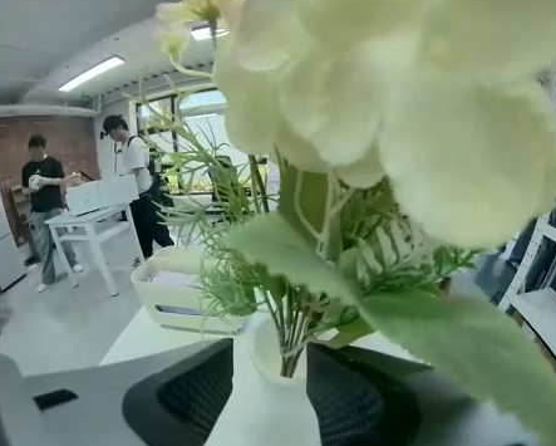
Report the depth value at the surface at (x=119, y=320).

about 43.8 inches

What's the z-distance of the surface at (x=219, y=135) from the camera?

about 140.0 inches

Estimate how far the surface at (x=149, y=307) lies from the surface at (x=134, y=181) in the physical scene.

about 69.2 inches

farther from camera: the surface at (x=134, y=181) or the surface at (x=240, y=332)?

the surface at (x=134, y=181)

